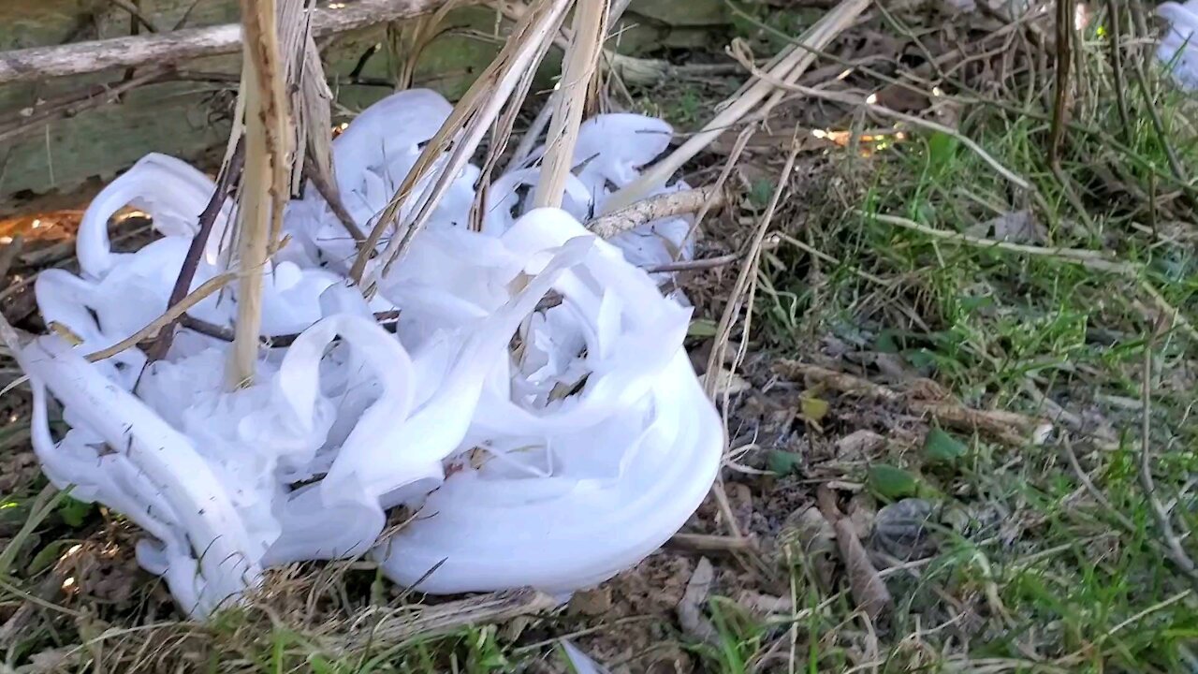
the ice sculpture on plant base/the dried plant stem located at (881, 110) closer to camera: The ice sculpture on plant base
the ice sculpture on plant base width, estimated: 175 mm
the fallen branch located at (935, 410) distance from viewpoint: 474 mm
